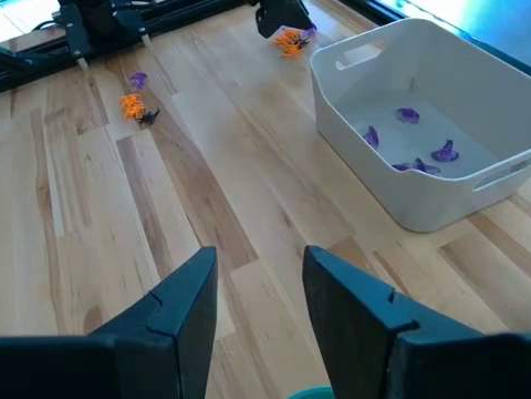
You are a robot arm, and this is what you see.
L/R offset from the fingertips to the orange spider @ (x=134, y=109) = 0.139 metres left
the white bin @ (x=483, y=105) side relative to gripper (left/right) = right
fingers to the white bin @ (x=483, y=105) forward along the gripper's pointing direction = 0.251 metres
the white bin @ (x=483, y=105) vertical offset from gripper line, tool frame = 0.020 metres up
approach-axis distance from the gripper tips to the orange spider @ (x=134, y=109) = 0.390 metres
